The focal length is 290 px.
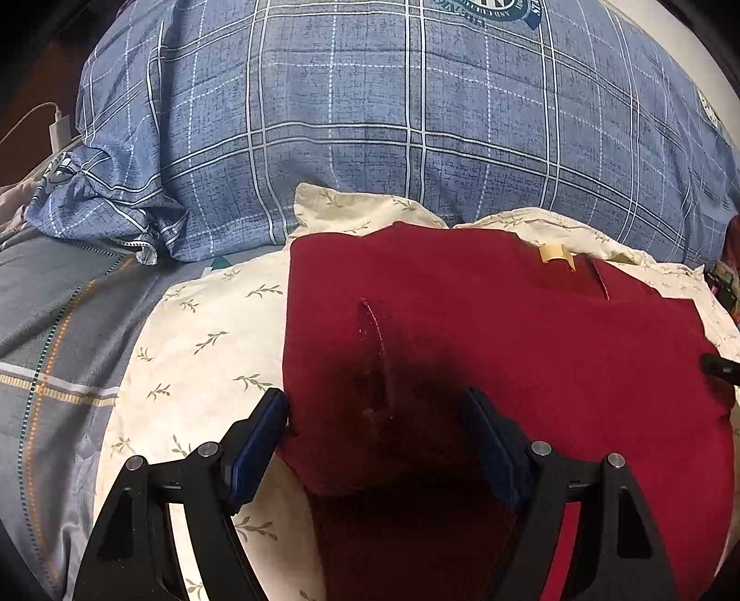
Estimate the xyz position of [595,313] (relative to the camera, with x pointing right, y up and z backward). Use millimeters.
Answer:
(163, 0, -163)

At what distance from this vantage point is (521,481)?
60 mm

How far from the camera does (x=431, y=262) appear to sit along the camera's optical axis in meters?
0.18

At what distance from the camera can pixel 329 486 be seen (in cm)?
10.0

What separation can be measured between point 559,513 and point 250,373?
15.5 centimetres

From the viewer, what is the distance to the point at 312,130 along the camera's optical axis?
0.22 meters

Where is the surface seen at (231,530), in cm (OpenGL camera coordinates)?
(-3.3, -5.1, -4.7)

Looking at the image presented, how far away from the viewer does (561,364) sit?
0.433ft

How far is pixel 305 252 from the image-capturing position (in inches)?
6.73

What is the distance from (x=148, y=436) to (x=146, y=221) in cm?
21.5

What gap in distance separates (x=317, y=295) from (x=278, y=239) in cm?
16.4

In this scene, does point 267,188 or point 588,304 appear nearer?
point 588,304

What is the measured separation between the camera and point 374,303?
14.1 cm

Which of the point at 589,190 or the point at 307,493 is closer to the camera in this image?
the point at 307,493

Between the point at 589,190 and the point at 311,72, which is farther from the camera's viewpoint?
the point at 589,190

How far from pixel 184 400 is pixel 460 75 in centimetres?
34.7

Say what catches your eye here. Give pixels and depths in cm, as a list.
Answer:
- cream sprig-printed cloth [199, 352]: 16.2 cm
- blue plaid pillow [370, 116]: 21.8 cm

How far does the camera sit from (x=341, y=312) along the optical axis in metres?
0.14
